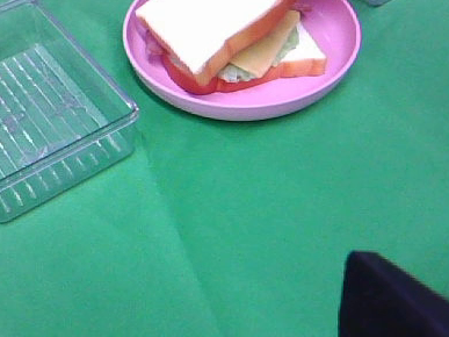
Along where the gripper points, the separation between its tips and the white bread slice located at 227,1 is 15.6 inches.
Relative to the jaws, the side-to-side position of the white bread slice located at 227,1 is 2.4 inches right.
